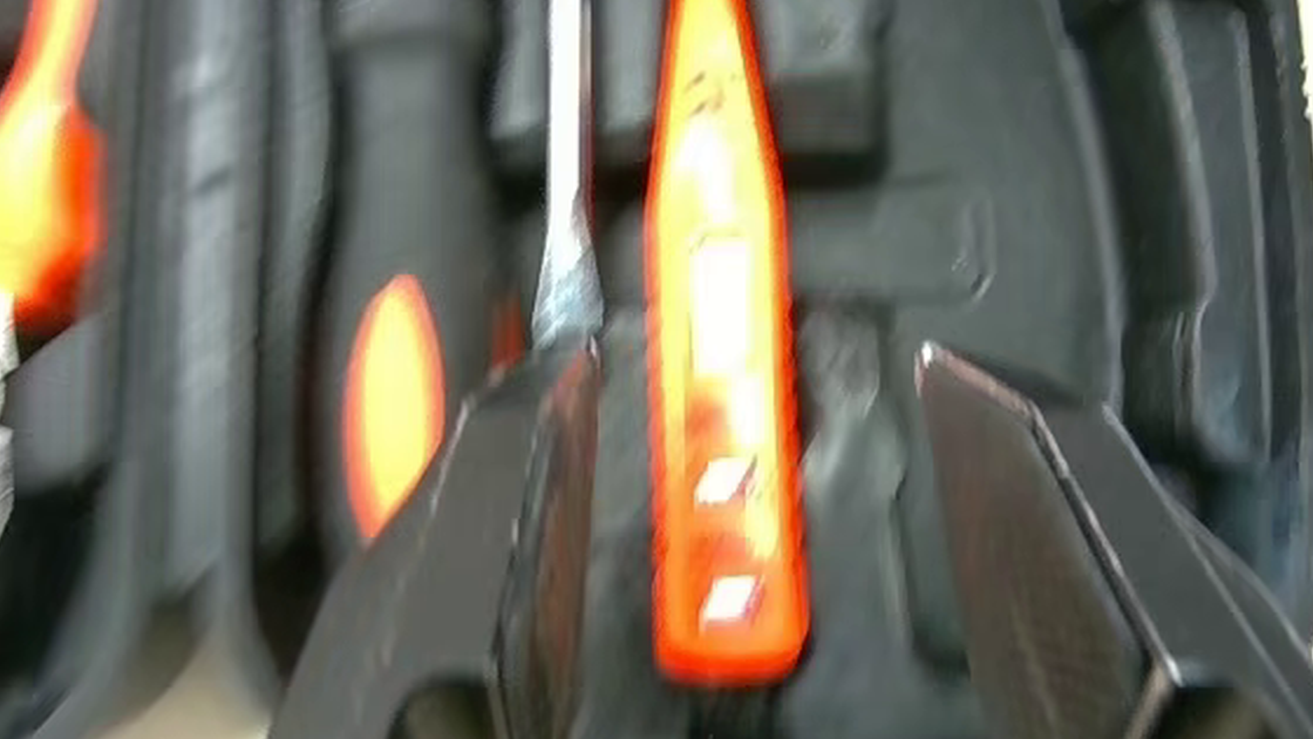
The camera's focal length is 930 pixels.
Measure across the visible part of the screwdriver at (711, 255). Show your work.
True size ~ 2.1 cm
Opposite edges: (648, 257), (786, 254)
Size in pixels = sqrt((786 - 648)**2 + (257 - 254)**2) = 138 px
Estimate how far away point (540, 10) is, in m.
0.148
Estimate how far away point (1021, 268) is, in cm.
15.0
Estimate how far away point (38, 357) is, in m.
0.122
